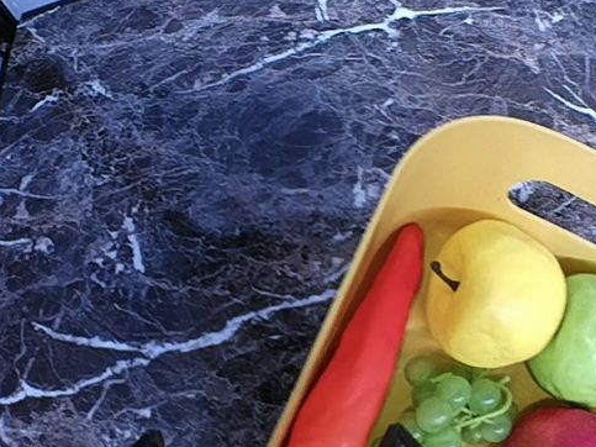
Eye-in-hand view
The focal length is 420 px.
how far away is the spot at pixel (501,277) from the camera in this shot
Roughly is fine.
7 inches
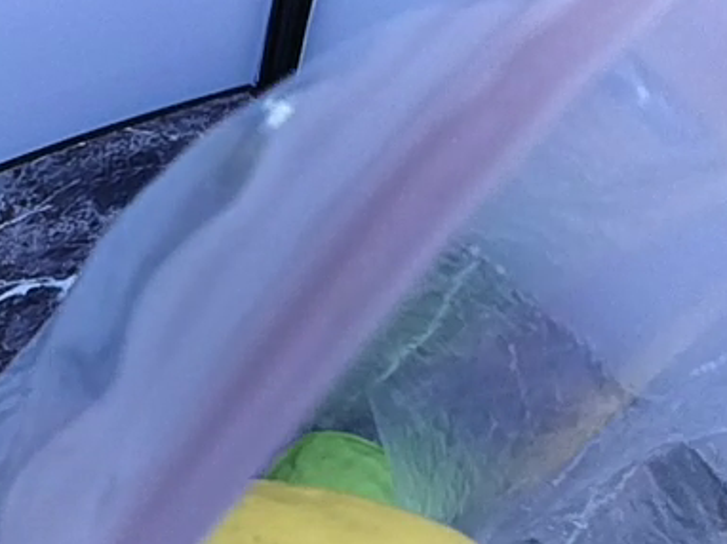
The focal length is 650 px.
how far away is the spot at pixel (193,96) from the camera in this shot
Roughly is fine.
25 inches
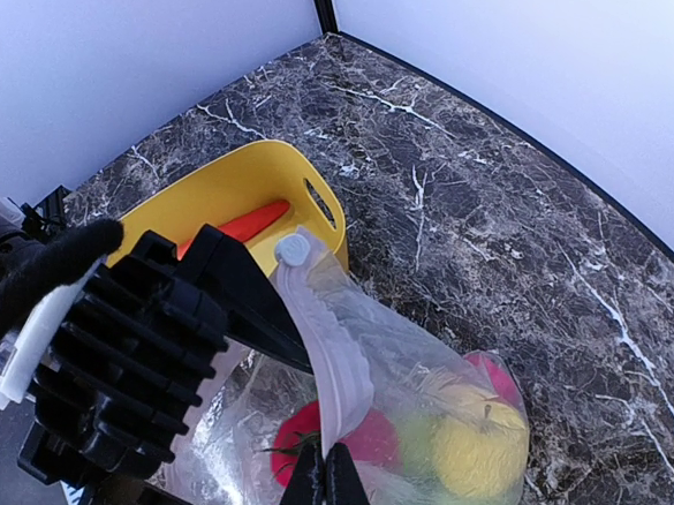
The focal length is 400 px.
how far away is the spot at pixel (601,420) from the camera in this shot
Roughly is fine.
13 inches
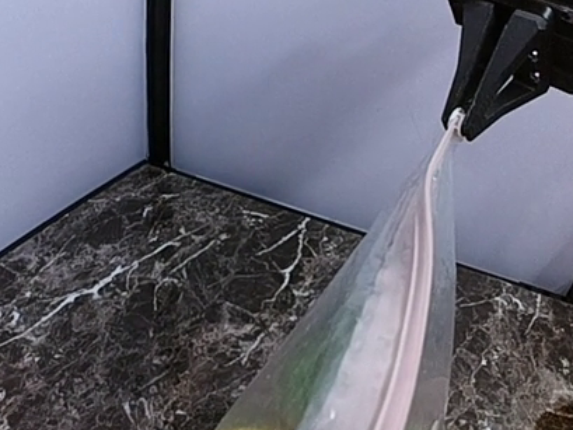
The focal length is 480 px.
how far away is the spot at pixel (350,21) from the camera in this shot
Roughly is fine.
24 inches
